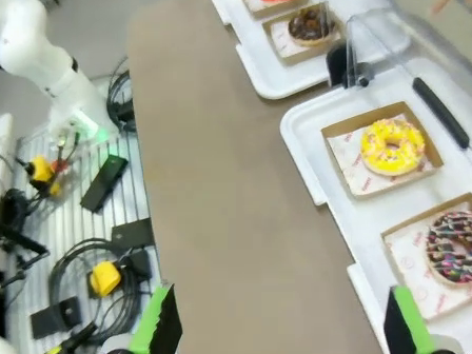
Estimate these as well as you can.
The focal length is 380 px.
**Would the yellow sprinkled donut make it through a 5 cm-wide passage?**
no

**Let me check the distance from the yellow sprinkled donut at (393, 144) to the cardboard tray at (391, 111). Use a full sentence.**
The actual distance between the yellow sprinkled donut at (393, 144) and the cardboard tray at (391, 111) is close to 6.2 cm.

